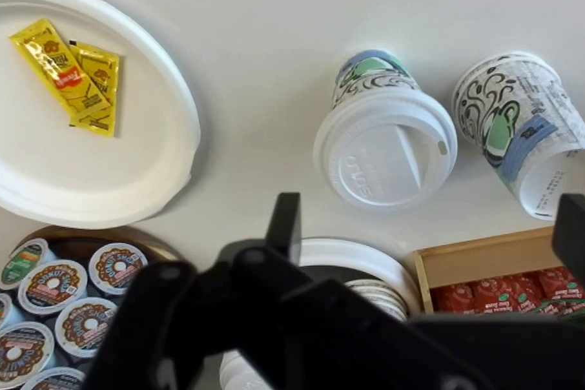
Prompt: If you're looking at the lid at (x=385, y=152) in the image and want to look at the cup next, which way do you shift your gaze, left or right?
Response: right

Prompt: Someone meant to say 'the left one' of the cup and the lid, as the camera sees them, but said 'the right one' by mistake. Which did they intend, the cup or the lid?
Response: the lid

